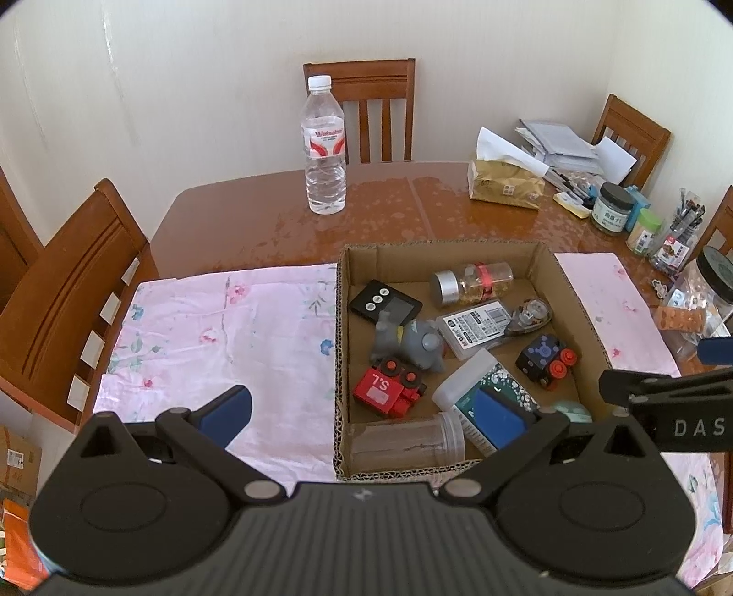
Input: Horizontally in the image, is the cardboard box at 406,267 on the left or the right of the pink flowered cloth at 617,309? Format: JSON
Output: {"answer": "left"}
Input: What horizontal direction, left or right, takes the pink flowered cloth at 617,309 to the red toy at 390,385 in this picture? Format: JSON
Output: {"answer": "left"}
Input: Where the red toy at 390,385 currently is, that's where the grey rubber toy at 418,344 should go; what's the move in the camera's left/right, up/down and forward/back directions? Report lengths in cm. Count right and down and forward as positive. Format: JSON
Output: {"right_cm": -2.6, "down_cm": 3.3, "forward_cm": -1.8}
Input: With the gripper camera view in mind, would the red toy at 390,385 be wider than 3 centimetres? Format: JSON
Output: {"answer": true}
